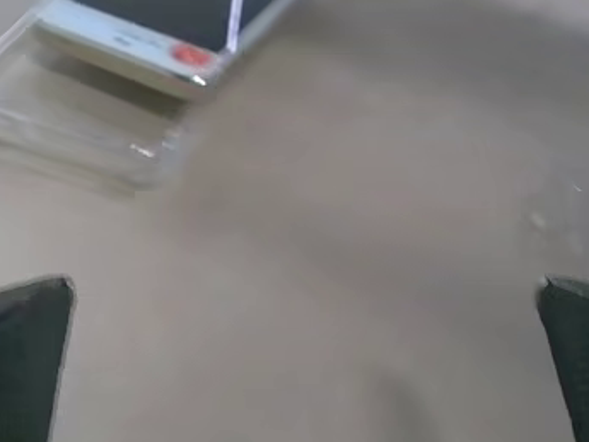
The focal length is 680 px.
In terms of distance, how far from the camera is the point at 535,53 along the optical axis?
29.4 centimetres

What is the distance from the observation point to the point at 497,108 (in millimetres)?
250

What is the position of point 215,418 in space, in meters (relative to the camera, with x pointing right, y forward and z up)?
(-0.015, 0.125, -0.038)

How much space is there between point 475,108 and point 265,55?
3.00 inches

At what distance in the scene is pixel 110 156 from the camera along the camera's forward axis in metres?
0.177

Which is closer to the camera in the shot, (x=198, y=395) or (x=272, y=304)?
(x=198, y=395)

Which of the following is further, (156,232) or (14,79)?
(14,79)

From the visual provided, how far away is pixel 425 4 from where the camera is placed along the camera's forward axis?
0.305 meters

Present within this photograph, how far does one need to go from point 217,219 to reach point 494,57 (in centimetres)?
16.2

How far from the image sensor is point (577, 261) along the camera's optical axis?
0.193 m

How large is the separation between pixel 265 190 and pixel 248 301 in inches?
1.66

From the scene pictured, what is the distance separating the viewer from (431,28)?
0.288 m

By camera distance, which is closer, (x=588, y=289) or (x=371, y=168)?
(x=588, y=289)

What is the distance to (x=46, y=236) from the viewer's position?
0.498 ft

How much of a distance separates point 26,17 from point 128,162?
7.8 cm

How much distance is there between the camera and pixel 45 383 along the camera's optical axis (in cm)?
8.5

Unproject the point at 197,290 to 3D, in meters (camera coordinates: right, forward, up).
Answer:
(-0.022, 0.149, -0.016)
